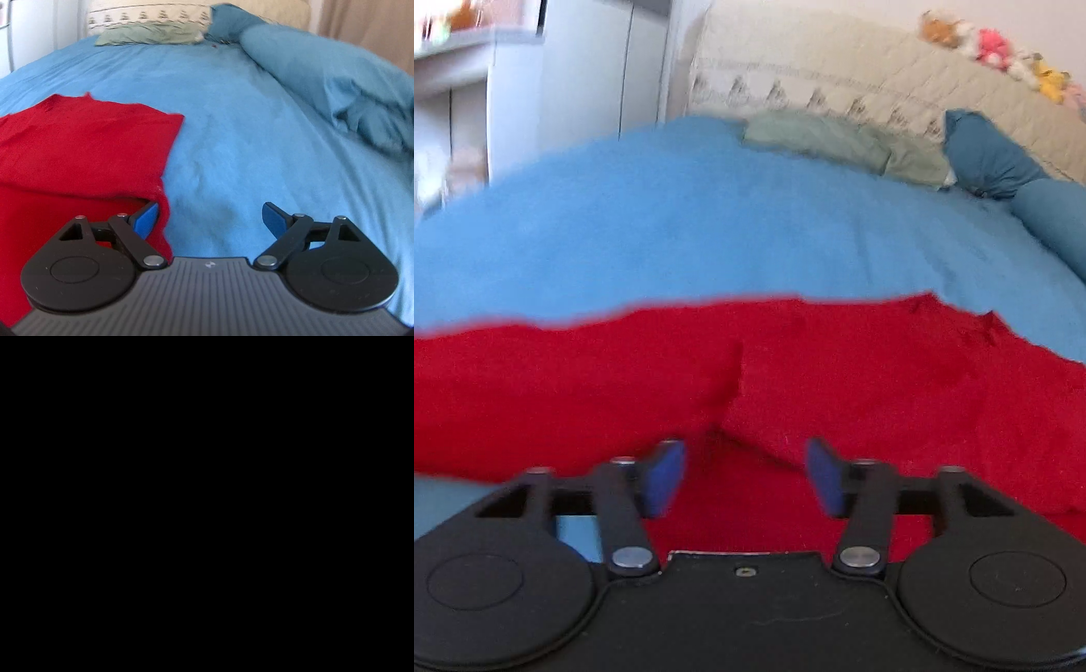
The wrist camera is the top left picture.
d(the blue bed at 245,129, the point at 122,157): 17.3 cm
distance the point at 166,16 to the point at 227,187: 125.6 cm
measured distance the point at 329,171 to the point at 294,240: 19.0 cm
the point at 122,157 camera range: 16.7 cm
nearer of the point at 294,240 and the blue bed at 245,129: the point at 294,240
